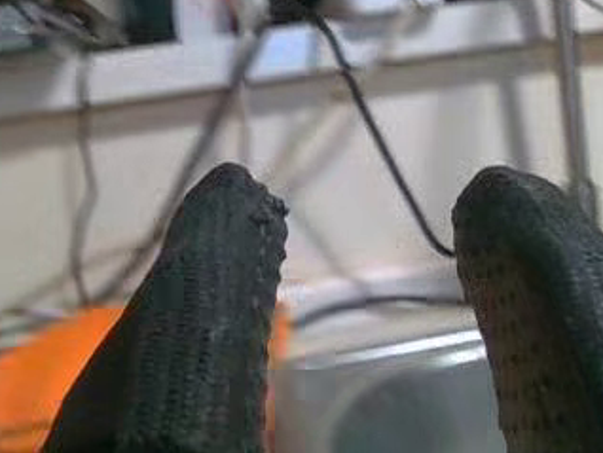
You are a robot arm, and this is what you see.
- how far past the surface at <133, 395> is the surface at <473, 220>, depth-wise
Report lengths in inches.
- ~1.2 in
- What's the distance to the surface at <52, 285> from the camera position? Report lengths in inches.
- ~22.7 in
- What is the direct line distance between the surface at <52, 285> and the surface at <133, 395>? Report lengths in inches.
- ~21.3 in
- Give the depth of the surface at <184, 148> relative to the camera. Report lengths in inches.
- ~22.9 in
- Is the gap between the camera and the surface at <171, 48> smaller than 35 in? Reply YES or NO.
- YES
